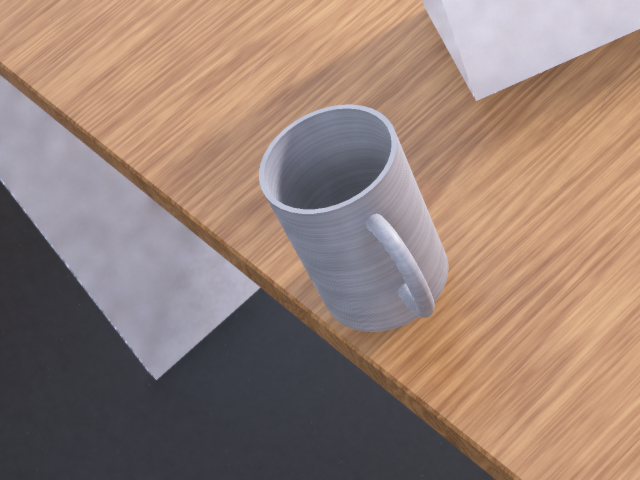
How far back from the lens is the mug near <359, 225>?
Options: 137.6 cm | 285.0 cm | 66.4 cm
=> 66.4 cm
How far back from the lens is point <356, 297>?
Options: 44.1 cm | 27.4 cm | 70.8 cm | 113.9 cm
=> 70.8 cm
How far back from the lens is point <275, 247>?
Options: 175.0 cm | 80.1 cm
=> 80.1 cm
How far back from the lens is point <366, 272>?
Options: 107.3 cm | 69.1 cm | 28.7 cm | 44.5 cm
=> 69.1 cm
